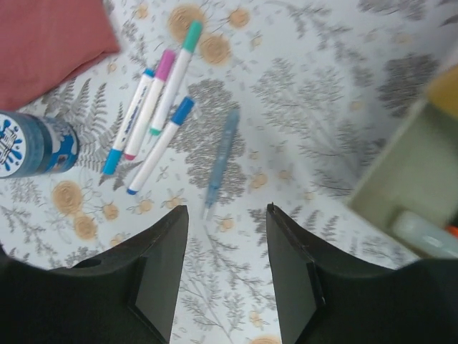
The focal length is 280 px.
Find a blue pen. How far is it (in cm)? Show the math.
Pixel: (223, 152)
Opposite edges: (205, 217), (235, 108)
Span in the image = sqrt((235 - 205)**2 + (217 - 108)**2) = 113 px
Actual span ~ 12.0 cm
Depth = focal length * actual span / span in the image = 280 * 12.0 / 113 = 29.7 cm
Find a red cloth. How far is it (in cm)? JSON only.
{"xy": [51, 39], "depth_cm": 29.2}
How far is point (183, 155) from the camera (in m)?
0.30
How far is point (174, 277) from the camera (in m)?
0.12
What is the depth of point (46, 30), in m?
0.29
